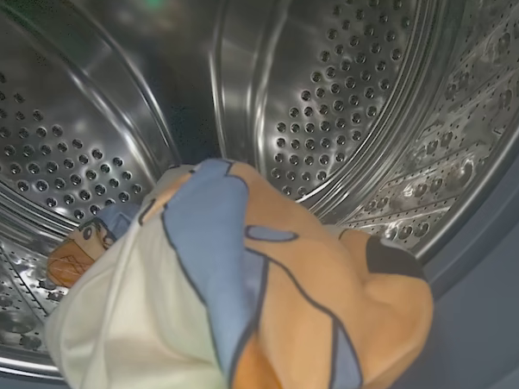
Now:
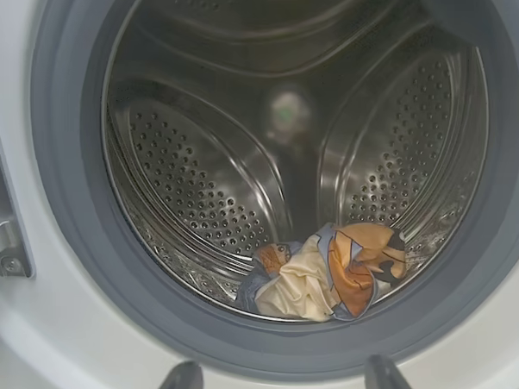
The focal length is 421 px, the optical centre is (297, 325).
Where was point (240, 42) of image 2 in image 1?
out of view
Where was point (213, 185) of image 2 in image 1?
[41, 115]
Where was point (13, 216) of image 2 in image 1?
out of view
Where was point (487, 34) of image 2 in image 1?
out of view
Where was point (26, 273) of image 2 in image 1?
out of view
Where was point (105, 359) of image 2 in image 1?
out of view
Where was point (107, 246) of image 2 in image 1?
out of view
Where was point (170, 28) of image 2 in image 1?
out of view
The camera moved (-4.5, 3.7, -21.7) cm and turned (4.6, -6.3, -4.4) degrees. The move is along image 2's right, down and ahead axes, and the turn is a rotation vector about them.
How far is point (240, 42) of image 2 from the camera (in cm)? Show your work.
Same point in image 1: out of view, so can't triangulate
Depth by eye ≈ 50.1 cm
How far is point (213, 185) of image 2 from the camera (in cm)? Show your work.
Same point in image 1: (41, 115)
Lens distortion: too large to triangulate
Depth by eye ≈ 60.3 cm
